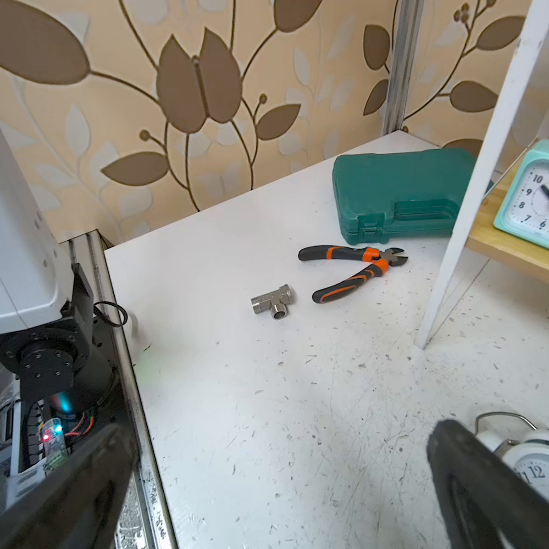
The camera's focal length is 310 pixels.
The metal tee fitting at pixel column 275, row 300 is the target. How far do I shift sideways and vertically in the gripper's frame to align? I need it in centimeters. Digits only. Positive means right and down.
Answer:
-0.2, 12.6
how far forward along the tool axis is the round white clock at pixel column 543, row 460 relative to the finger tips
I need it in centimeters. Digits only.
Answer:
9.3
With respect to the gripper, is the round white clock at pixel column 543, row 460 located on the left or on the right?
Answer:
right
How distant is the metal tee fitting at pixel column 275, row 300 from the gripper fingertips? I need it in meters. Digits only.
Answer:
0.307
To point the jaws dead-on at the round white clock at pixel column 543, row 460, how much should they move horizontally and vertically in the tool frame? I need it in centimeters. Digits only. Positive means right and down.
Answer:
21.1, 14.8
